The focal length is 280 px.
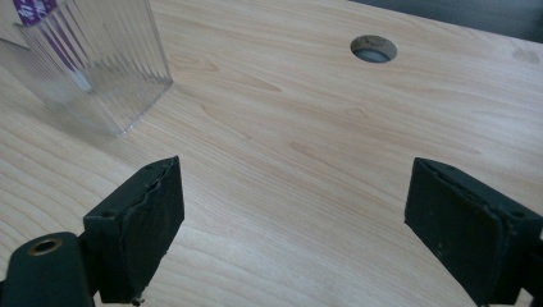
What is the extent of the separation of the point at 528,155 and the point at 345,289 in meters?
0.19

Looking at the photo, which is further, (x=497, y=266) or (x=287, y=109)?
(x=287, y=109)

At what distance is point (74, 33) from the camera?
170 millimetres

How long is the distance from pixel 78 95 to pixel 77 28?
5.0cm

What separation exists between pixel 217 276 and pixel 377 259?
0.339 feet

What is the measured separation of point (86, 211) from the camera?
201 millimetres

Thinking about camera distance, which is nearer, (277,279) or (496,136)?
(277,279)

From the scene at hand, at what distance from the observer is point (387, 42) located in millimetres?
309

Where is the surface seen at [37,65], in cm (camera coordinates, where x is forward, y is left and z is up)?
(18.8, 15.8, 5.9)

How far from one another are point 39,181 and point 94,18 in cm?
13.5

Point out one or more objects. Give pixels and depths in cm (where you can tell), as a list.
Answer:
- tube (35, 12)
- container (96, 65): 19.2 cm

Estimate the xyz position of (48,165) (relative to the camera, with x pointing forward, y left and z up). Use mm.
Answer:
(225, 182, -10)

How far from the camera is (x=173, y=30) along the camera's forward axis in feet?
1.08

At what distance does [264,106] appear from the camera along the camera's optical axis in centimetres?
25.6

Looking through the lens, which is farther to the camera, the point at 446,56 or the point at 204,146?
the point at 446,56

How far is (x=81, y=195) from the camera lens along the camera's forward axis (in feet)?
0.69

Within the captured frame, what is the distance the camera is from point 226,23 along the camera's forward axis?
334 mm

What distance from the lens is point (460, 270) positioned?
7.2 centimetres
